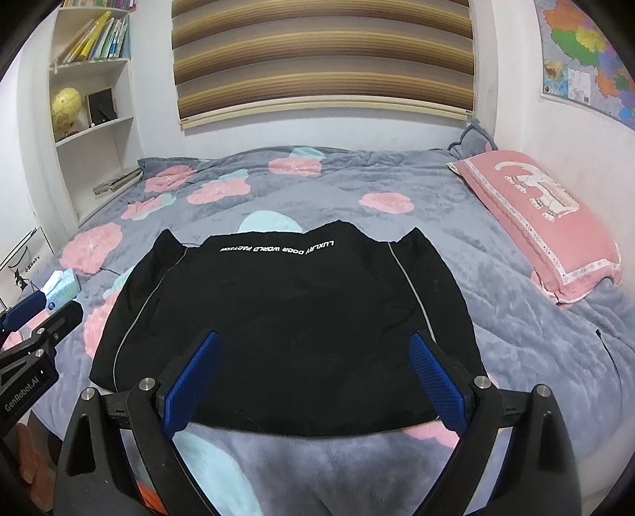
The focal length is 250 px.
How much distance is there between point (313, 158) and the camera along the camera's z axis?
99.9 centimetres

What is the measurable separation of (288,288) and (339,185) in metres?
0.59

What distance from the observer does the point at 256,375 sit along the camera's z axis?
0.22m

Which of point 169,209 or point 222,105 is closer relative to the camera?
point 169,209

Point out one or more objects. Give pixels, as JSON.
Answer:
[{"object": "pink pillow", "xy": [544, 221]}]

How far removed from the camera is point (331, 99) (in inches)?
35.77

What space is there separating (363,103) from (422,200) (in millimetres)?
557

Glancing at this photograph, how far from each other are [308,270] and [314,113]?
0.94 metres

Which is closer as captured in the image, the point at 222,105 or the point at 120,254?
the point at 120,254

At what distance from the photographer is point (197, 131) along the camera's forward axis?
1.02 m

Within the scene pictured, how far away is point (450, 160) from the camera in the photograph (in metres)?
0.91

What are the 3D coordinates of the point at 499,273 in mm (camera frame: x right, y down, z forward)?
(399, 31, 426)

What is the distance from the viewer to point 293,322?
0.26m

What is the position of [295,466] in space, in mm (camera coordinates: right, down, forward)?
(-24, 222, 190)

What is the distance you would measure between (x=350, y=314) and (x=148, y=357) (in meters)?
0.26

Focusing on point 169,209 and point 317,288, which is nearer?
point 317,288

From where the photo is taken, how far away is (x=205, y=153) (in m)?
1.10

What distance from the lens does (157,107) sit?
90.4 cm
